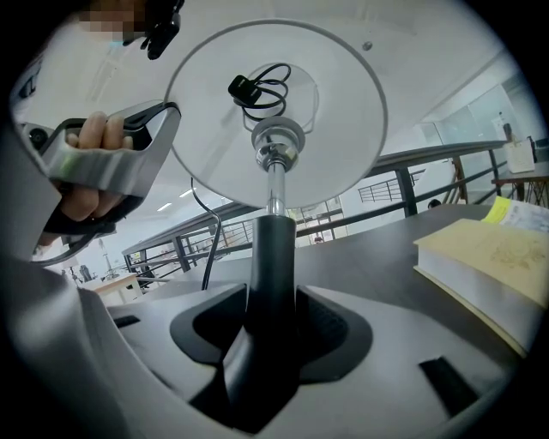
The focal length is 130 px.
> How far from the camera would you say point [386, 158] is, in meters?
0.462
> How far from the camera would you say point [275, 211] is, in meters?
0.102
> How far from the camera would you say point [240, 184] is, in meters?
0.166
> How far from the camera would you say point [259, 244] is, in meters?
0.094
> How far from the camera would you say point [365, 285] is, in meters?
0.177
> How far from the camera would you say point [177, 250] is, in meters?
0.810
